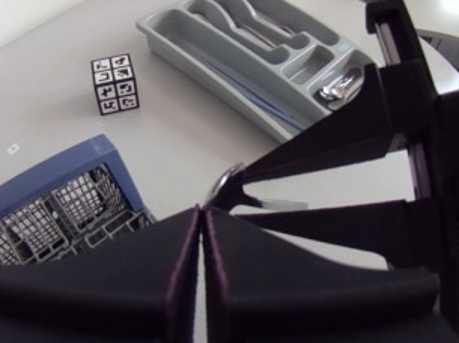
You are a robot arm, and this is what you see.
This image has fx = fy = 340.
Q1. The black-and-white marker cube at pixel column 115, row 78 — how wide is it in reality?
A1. ~57 millimeters

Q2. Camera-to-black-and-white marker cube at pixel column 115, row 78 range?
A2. ~460 millimeters

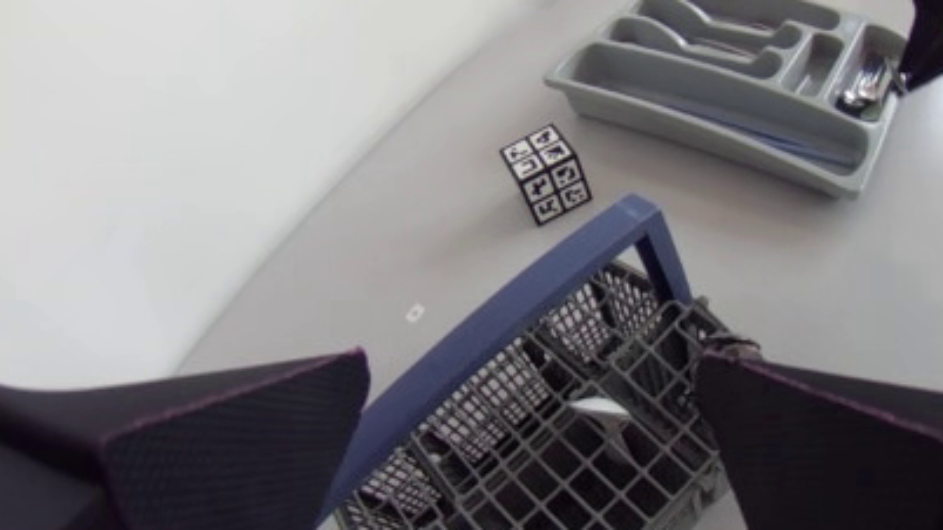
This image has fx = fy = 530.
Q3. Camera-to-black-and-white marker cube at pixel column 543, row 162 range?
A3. ~479 millimeters

